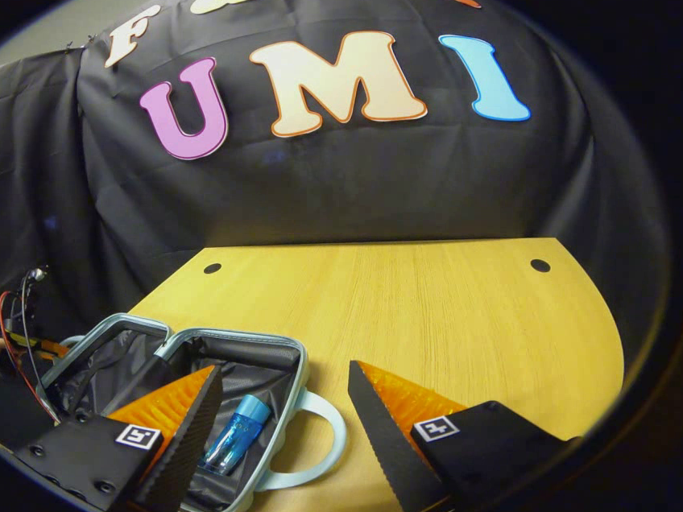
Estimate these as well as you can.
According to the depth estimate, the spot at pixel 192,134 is 0.521 metres from the camera.
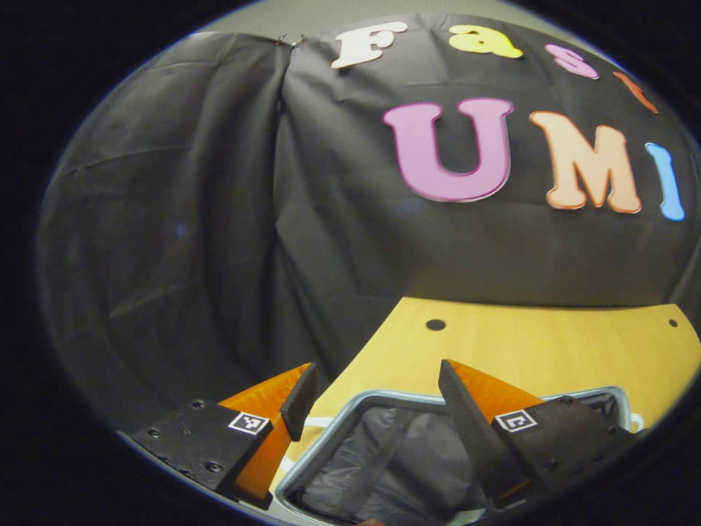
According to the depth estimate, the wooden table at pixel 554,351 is 0.321 metres from the camera.
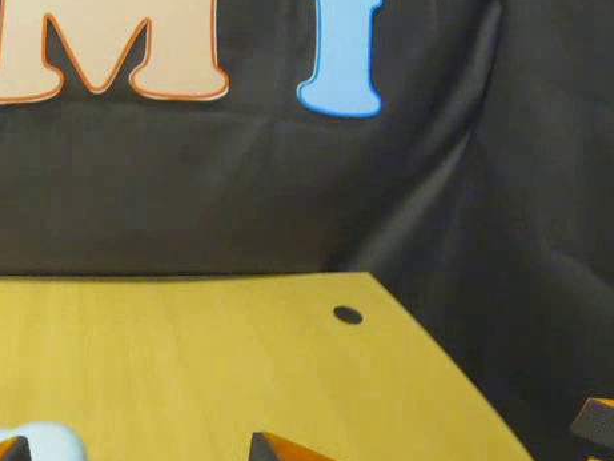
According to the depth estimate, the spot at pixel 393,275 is 0.857 metres from the camera.
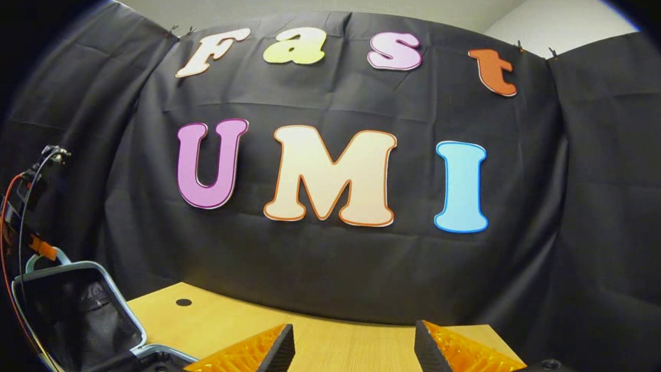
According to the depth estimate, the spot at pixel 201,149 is 0.719 metres from the camera.
